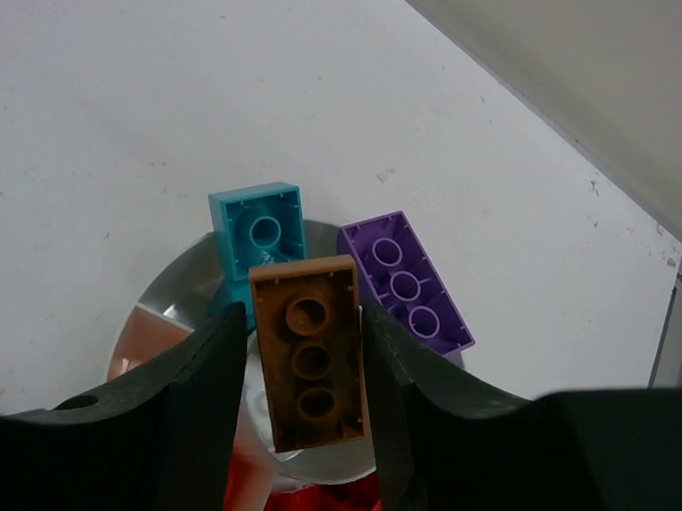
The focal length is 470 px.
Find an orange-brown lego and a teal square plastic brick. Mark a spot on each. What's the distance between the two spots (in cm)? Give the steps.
Orange-brown lego: pixel (303, 298), depth ≈ 13.1 cm
Teal square plastic brick: pixel (259, 227), depth ≈ 18.2 cm
Offset in the image plane ≈ 2.9 cm
Depth offset = 18.2 - 13.1 = 5.1 cm
Distance = √(offset in the image plane² + depth offset²) = √(2.9² + 5.1²) = 5.9 cm
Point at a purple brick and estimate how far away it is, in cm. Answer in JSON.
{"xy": [398, 277], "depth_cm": 19.0}
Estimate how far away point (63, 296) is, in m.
0.250
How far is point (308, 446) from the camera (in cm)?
14.2
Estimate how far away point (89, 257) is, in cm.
26.2
